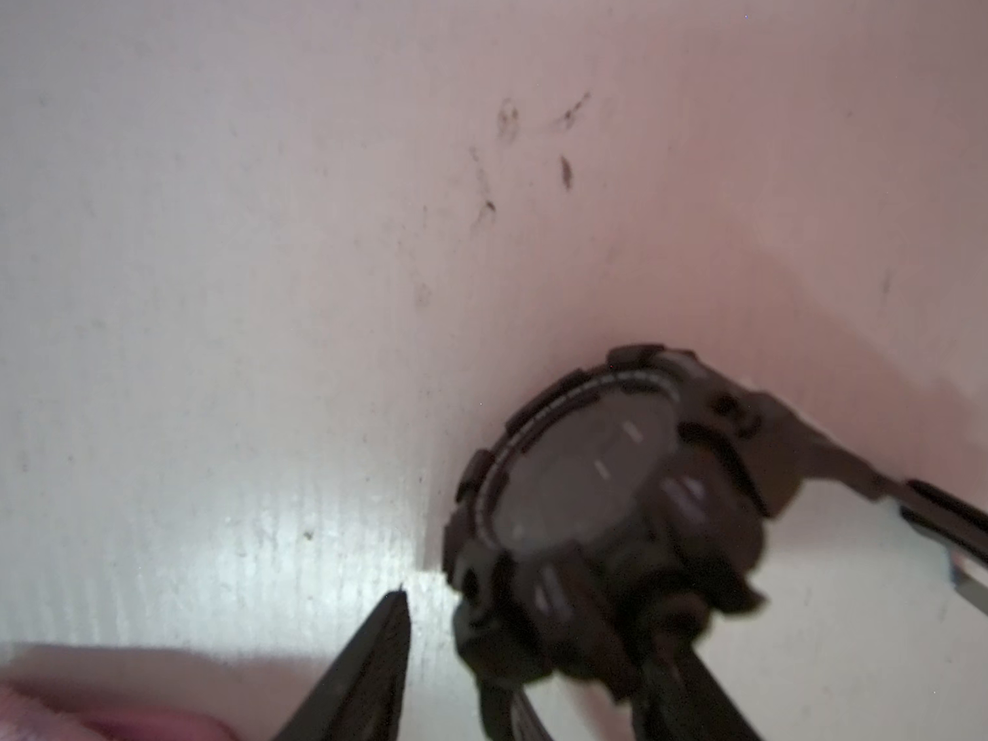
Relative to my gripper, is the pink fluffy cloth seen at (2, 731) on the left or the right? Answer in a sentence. Measured against the claw, the pink fluffy cloth seen at (2, 731) lies left.
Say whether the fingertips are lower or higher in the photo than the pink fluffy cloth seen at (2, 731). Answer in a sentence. In the photo, the fingertips appear higher than the pink fluffy cloth seen at (2, 731).
